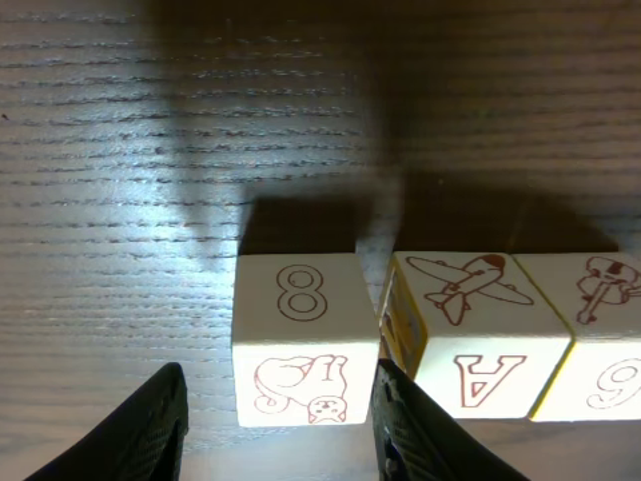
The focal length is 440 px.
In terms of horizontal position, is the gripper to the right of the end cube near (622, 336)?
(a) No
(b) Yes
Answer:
a
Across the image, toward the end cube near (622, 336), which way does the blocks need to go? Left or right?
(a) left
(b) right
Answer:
b
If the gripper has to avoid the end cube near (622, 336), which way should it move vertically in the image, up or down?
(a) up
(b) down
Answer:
b
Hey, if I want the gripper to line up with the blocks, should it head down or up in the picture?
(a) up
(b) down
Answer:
a
